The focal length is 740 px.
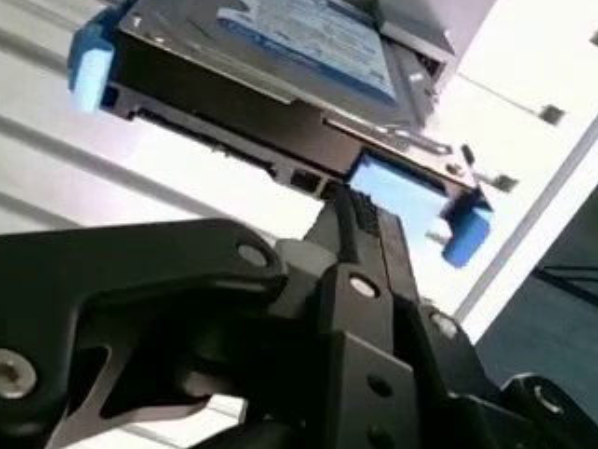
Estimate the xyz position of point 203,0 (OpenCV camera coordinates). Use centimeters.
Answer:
(-2.8, -6.5, 22.3)

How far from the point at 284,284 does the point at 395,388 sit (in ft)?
0.10

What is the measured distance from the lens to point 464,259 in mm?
198

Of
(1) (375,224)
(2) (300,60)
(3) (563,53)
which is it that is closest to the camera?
(1) (375,224)

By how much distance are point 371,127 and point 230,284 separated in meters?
0.10

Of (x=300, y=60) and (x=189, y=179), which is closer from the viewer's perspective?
(x=300, y=60)

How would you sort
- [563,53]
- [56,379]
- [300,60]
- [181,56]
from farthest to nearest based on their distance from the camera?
[563,53], [300,60], [181,56], [56,379]

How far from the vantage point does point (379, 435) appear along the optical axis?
0.09 meters

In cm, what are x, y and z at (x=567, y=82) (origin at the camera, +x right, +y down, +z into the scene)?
(12.4, -6.5, 34.5)

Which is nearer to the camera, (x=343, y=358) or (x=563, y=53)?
(x=343, y=358)

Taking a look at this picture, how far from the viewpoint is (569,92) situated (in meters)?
0.35

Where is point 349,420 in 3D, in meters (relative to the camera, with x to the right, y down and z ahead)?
(0.006, 0.022, 0.083)

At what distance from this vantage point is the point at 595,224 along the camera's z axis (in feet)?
4.25

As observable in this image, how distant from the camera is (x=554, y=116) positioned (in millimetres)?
354

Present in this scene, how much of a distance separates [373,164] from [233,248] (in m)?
0.09

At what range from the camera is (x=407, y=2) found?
0.32m

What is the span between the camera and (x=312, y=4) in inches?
11.08

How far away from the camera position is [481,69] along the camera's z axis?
1.122ft

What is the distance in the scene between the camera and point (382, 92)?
22.8cm

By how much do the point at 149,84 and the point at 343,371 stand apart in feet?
0.38

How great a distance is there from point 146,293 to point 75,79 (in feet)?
0.31

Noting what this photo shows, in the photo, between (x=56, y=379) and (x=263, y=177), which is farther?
(x=263, y=177)

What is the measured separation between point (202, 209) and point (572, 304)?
1181mm
